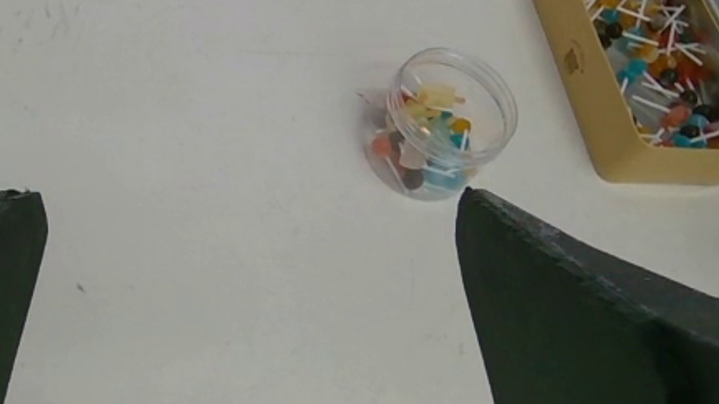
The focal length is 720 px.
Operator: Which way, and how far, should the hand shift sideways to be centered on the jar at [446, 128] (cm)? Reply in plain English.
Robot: Something like 12.4 cm to the right.
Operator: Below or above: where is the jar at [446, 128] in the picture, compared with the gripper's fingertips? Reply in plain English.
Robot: The jar at [446, 128] appears above the gripper's fingertips in the picture.
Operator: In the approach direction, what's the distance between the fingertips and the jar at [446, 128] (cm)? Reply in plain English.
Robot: I'd say 21.0 cm.
